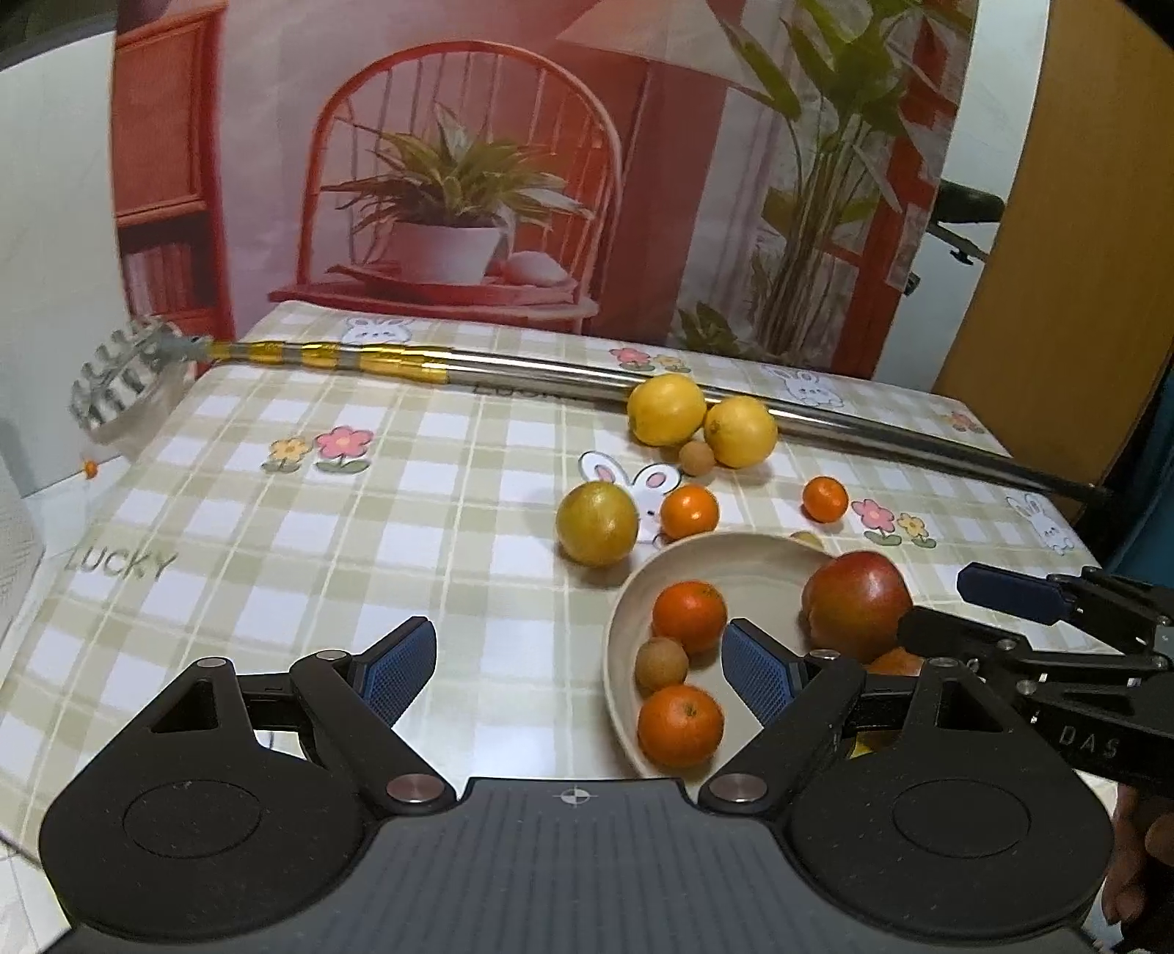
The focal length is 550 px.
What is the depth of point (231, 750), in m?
0.060
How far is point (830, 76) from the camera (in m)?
0.523
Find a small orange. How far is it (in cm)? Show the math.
Position in the image: (690, 614)
Opposite edges: (675, 641), (708, 583)
Size in pixels = sqrt((708 - 675)^2 + (641 - 583)^2) = 67 px
Real size ≈ 3.3 cm
Depth = focal length * real size / size in pixels = 550 * 3.3 / 67 = 27.1 cm
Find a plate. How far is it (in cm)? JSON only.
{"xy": [760, 574], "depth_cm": 32.0}
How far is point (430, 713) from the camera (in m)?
0.232
